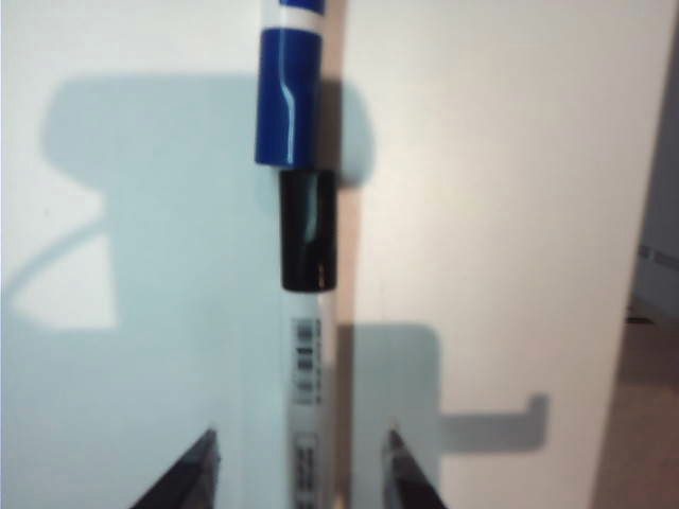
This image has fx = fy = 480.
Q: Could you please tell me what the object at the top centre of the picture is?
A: A blue-capped marker
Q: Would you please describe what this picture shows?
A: Two capped markers, one blue and one black, lie end to end on a pale surface covered with shadows, with the dark tips of a gripper at the bottom edge.
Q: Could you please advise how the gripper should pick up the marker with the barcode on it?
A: Close the fingers gently on both sides of its white barrel, and lift it without pulling on the cap.
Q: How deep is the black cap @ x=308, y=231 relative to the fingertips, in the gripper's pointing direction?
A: 4.3 cm
